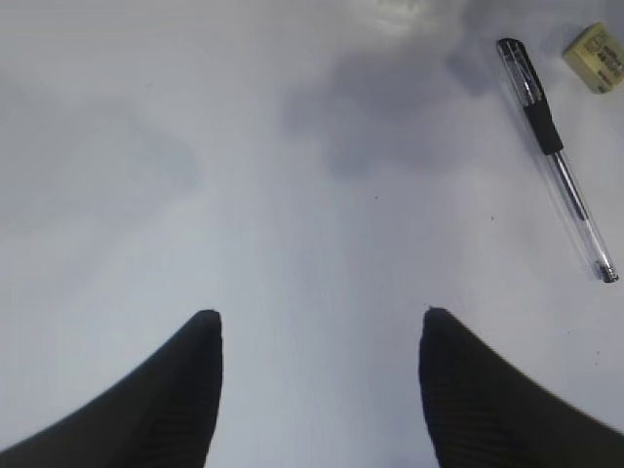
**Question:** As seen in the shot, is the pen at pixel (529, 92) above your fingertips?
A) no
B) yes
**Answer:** B) yes

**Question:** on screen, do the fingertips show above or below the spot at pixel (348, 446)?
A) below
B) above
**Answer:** B) above

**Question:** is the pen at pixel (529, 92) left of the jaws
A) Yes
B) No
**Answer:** B) No

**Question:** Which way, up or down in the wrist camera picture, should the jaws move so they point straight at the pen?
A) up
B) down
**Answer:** A) up

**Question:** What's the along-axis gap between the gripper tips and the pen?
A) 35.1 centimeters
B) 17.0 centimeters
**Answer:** B) 17.0 centimeters

